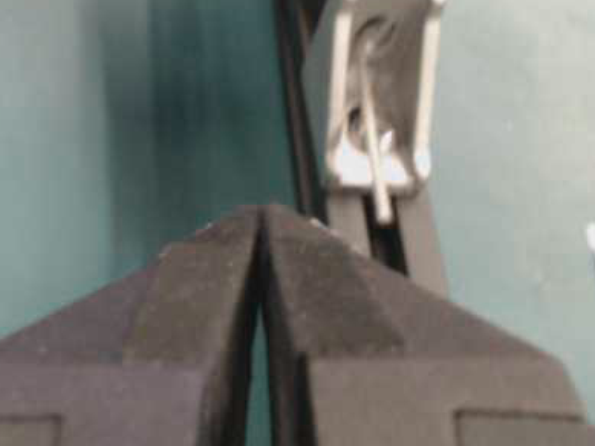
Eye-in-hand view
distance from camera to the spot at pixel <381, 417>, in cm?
6.2 cm.
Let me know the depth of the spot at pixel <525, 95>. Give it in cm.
I'd say 24.7 cm.
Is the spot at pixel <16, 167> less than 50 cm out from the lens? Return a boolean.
True
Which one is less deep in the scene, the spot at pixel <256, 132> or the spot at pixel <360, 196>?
Pretty sure it's the spot at pixel <360, 196>.
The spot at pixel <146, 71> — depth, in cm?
22.4 cm, roughly.
